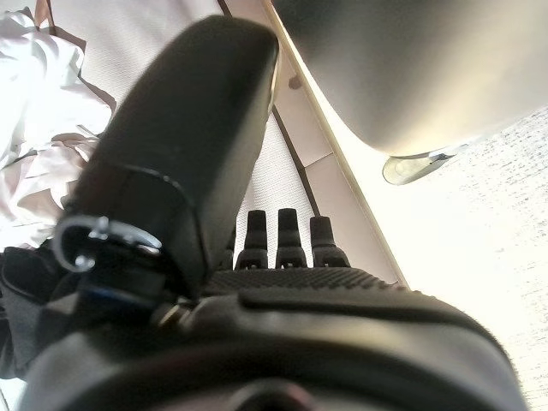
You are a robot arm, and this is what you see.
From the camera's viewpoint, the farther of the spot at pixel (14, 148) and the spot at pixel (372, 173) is the spot at pixel (372, 173).
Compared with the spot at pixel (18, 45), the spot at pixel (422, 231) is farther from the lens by 157 mm.
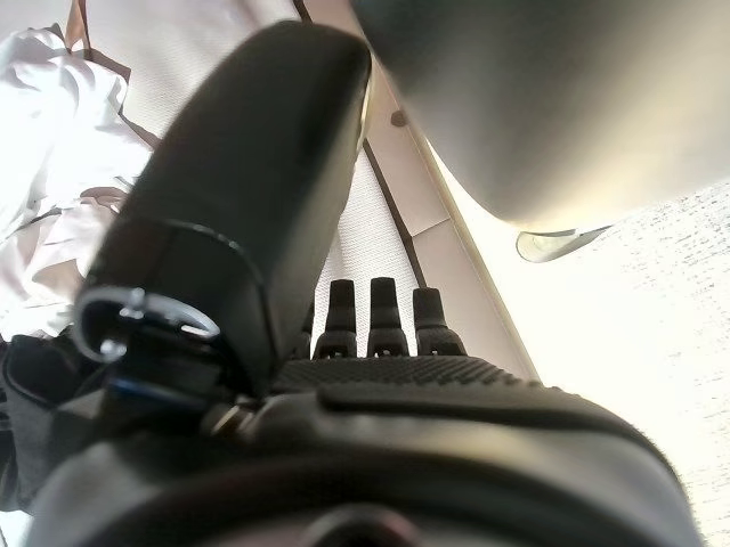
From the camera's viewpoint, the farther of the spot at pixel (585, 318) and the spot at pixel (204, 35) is the spot at pixel (585, 318).
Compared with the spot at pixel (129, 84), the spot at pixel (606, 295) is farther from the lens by 121 mm.
